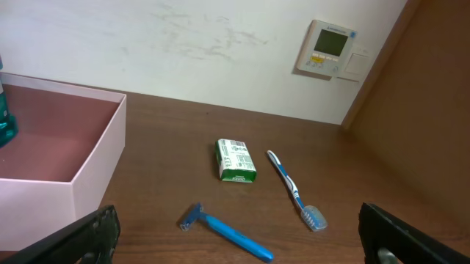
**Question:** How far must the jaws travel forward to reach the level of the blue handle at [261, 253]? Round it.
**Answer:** around 0.12 m

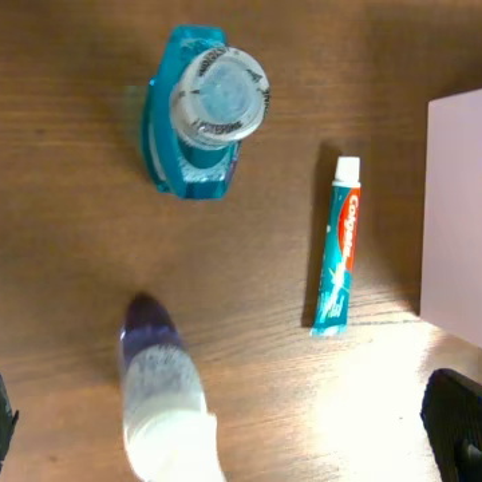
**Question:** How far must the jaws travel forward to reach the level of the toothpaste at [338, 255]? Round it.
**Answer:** around 0.23 m

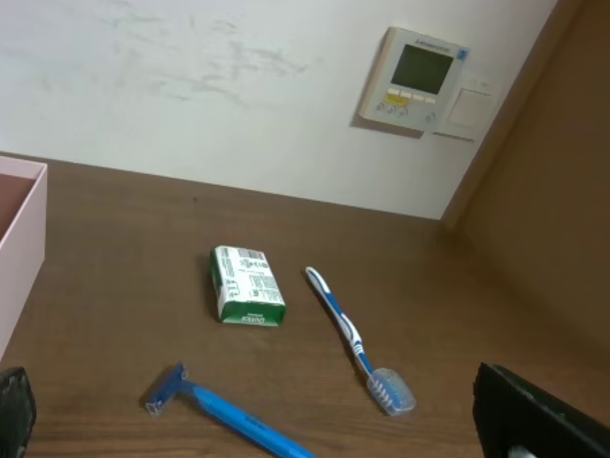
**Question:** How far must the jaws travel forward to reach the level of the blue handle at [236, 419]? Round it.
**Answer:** around 0.14 m

